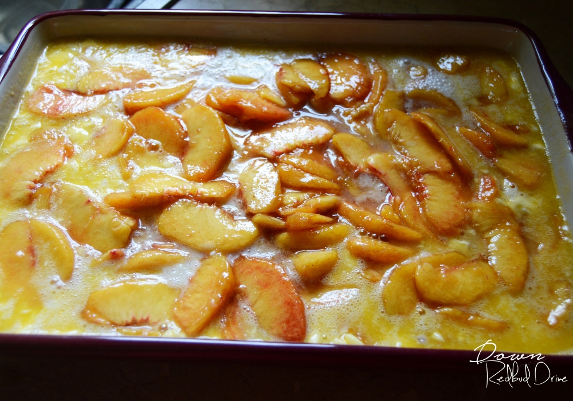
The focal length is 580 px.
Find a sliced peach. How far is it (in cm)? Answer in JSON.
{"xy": [167, 191], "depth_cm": 32.3}
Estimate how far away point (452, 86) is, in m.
0.389
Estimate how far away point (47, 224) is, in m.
0.318
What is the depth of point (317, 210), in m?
0.325
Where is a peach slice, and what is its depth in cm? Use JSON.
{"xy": [205, 227], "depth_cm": 31.7}
